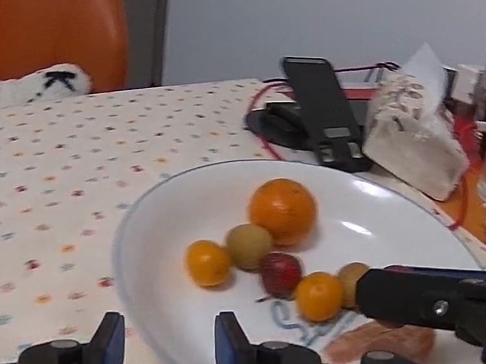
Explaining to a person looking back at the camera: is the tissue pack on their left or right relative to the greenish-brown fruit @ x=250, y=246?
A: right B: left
B
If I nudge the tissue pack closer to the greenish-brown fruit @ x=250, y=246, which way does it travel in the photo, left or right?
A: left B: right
A
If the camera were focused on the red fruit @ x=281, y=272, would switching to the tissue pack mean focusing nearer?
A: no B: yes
A
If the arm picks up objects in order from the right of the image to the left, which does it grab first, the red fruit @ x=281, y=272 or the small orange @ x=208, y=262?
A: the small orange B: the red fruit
B
